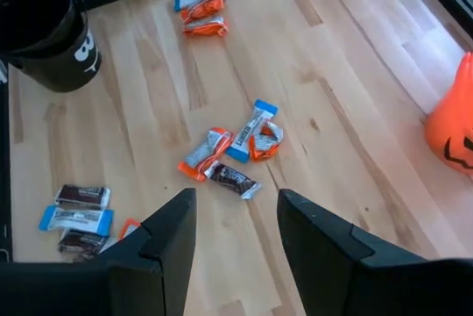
> Should the hand be moved left or right to match up with the orange basket at (462, 121)?
Right.
> how far in front of the tool tip is the orange basket at (462, 121), along the approach
Approximately 0.20 m.
